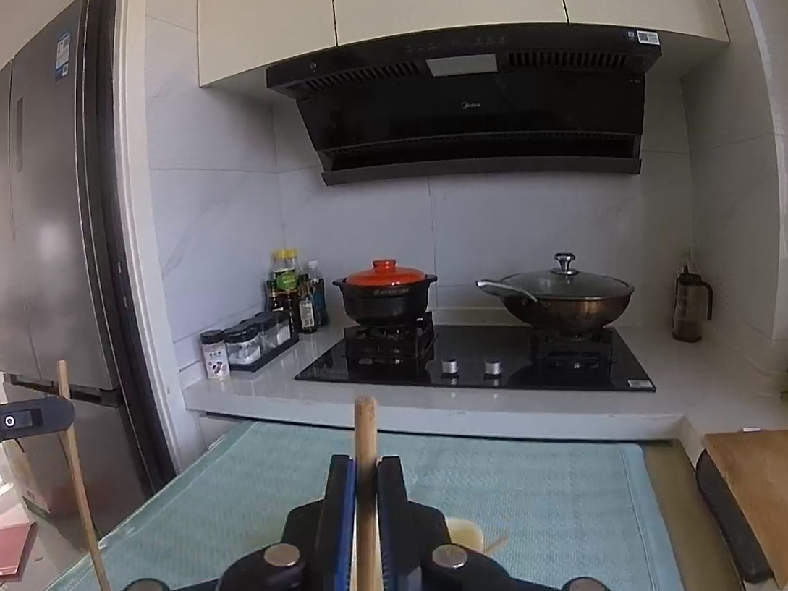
Query: If someone looks at a mirrored copy of this photo, which side, left or right, should they search for the lidded wok?
Result: Left
Query: Someone facing the camera is told to glance toward the fridge located at (37, 211). With 12 o'clock straight ahead, should they glance nearer 9 o'clock or 3 o'clock?
Result: 3 o'clock
